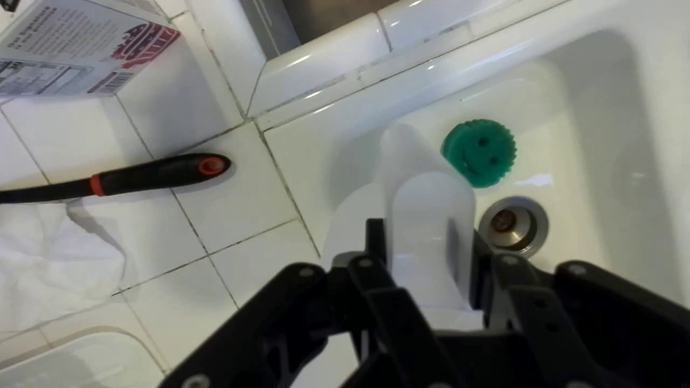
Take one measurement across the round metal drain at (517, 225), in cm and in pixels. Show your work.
Actual size ≈ 11.2 cm
Edges: (483, 216), (547, 233)
Size in pixels = sqrt((547 - 483)^2 + (233 - 216)^2) = 66 px
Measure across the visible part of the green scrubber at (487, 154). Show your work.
Actual size ≈ 10.1 cm
Edges: (458, 125), (506, 173)
Size in pixels = sqrt((506 - 458)^2 + (173 - 125)^2) = 68 px
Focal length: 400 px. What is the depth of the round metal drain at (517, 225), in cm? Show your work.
Distance from the camera = focal length * actual size / size in pixels = 400 * 11.2 / 66 = 67.9 cm
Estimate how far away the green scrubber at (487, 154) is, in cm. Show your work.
Distance from the camera = focal length * actual size / size in pixels = 400 * 10.1 / 68 = 59.4 cm
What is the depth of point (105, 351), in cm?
45.8
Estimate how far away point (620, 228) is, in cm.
58.2
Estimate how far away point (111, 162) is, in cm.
40.4
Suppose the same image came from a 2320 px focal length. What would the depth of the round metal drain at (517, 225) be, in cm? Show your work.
Distance from the camera = focal length * actual size / size in pixels = 2320 * 11.2 / 66 = 393.7 cm
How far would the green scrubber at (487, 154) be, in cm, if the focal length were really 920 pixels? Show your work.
Distance from the camera = focal length * actual size / size in pixels = 920 * 10.1 / 68 = 136.6 cm
